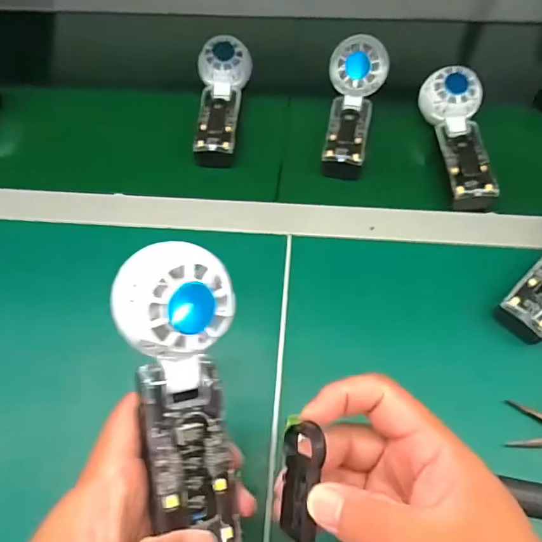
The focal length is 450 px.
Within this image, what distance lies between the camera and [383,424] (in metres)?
0.235

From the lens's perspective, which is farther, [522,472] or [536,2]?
[536,2]

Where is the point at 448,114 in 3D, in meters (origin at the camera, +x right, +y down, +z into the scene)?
(0.195, -0.172, 0.497)

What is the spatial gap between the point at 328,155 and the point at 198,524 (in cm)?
37.4

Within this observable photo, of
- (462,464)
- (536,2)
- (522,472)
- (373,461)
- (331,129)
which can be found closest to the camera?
(462,464)

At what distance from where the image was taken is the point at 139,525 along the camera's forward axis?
0.235 m

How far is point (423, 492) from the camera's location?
21.7 centimetres

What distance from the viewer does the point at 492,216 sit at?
0.444 m

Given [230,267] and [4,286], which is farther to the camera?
[4,286]

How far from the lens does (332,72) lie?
51.2 cm

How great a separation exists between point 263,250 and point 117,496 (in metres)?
0.268

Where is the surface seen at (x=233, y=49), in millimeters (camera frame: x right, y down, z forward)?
(-45, -263, 535)

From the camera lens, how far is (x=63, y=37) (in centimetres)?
82.3

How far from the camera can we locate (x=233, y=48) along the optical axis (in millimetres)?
536

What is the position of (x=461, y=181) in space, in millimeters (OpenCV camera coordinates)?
(195, -92, 462)

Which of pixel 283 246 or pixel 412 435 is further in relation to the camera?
pixel 283 246

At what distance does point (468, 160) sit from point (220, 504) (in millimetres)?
402

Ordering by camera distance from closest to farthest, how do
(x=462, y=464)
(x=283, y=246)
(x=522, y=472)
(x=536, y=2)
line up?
1. (x=462, y=464)
2. (x=522, y=472)
3. (x=283, y=246)
4. (x=536, y=2)

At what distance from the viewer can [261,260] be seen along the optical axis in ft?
1.444

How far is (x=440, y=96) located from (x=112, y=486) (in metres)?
0.482

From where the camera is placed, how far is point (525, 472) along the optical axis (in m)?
0.356

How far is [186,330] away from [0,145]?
561 mm

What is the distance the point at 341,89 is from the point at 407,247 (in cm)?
20.6
